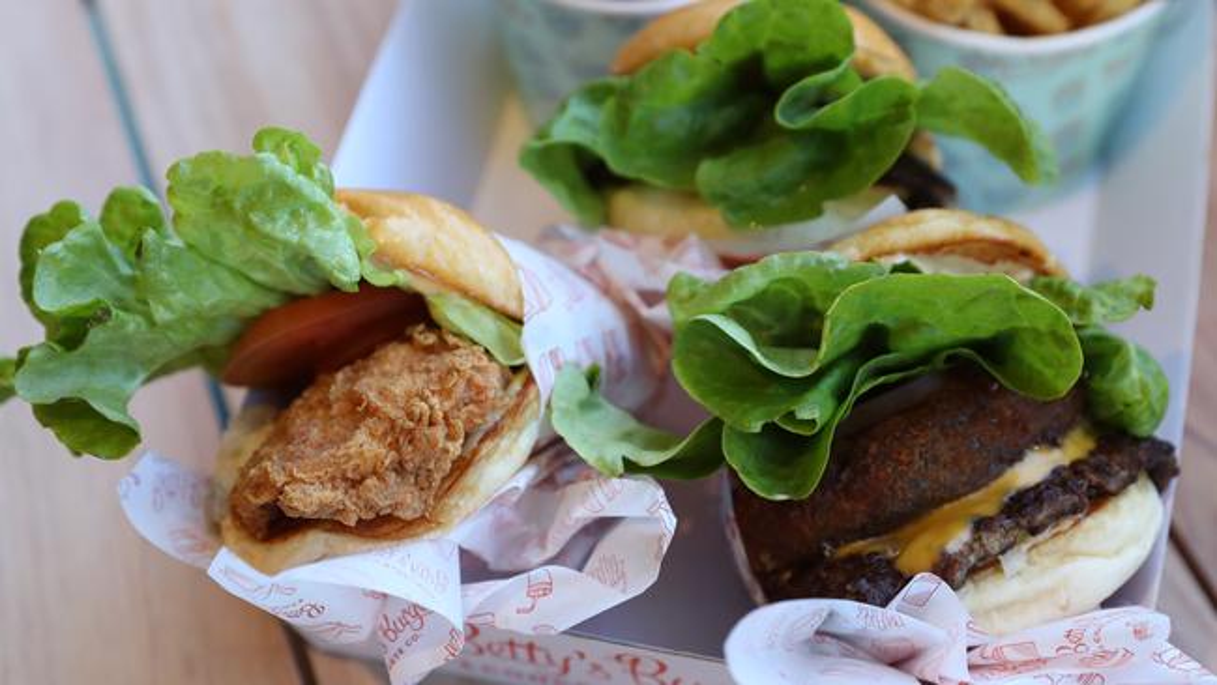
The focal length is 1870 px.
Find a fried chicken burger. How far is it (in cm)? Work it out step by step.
Position in the image: (381, 401)
Edge pixels: (272, 569), (485, 233)
Apparent span = sqrt((485 - 272)**2 + (569 - 233)**2) = 398 px
Real span ~ 9.4 cm
Depth = focal length * real span / apparent span = 1870 * 9.4 / 398 = 44.2 cm
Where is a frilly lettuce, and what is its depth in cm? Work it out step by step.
Position in the image: (843, 354)
Edge pixels: (551, 405), (1146, 304)
Apparent span = sqrt((1146 - 551)**2 + (405 - 304)**2) = 604 px
Real span ~ 14.3 cm
Depth = focal length * real span / apparent span = 1870 * 14.3 / 604 = 44.3 cm
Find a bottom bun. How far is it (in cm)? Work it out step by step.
Position in the image: (384, 528)
Edge pixels: (219, 528), (530, 453)
Apparent span = sqrt((530 - 219)**2 + (528 - 453)**2) = 320 px
Real span ~ 7.5 cm
Depth = focal length * real span / apparent span = 1870 * 7.5 / 320 = 43.8 cm
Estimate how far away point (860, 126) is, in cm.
49.7
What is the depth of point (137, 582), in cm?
51.0
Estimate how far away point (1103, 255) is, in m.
0.57
